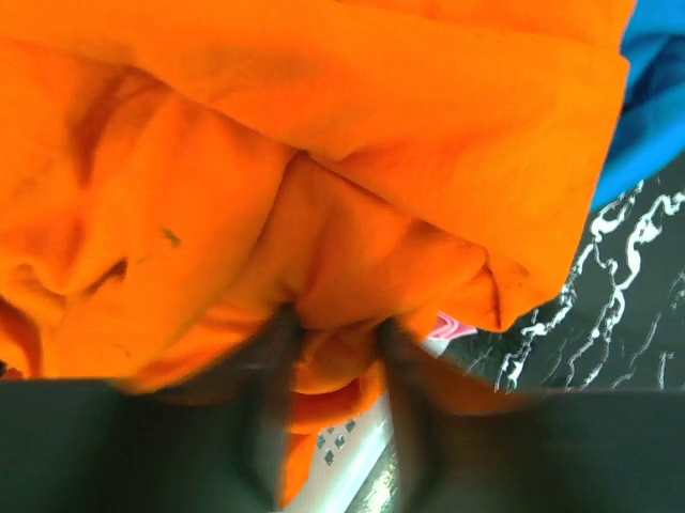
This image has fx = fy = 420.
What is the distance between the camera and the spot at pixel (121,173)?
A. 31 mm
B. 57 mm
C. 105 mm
C. 105 mm
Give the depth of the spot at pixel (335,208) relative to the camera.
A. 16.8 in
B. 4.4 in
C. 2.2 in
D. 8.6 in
B. 4.4 in
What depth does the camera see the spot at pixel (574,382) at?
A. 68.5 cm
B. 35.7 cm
B. 35.7 cm
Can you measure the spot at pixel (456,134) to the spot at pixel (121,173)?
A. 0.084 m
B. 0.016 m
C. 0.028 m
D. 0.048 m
A. 0.084 m
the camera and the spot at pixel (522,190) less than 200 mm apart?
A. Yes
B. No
A. Yes
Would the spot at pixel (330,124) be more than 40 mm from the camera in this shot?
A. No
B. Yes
B. Yes
